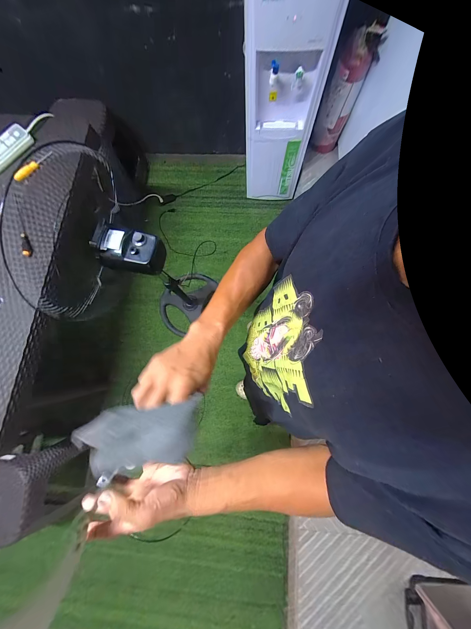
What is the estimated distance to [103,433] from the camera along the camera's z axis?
0.260 metres

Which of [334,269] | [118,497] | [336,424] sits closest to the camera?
[336,424]

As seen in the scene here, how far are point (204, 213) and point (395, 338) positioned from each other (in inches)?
62.13

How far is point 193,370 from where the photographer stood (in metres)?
0.297

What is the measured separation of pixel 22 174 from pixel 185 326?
0.933 meters

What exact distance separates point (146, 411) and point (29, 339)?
709 mm

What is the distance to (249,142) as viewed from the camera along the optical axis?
3.649 ft

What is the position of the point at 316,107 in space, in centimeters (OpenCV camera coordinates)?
(33.4, -85.0, 94.0)

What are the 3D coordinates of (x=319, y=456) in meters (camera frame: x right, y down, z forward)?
(0.118, 0.200, 0.322)

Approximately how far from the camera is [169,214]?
1.527 meters

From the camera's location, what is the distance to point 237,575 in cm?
116.8

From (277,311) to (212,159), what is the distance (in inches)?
64.85

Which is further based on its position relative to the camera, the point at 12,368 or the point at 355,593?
the point at 355,593

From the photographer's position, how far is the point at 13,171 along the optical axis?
2.762 feet

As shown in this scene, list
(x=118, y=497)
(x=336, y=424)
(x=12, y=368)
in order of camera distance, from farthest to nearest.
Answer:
(x=12, y=368) → (x=118, y=497) → (x=336, y=424)

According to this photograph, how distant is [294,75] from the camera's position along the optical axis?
2.685 feet

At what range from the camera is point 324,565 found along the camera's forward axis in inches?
38.89

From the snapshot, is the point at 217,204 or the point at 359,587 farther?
the point at 217,204

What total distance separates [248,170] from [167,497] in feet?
4.777

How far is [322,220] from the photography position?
10.11 inches

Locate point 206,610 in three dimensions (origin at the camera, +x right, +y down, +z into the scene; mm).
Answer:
(-139, 1418, 1094)

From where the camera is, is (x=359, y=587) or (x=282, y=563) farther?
(x=282, y=563)

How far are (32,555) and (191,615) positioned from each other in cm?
90.9
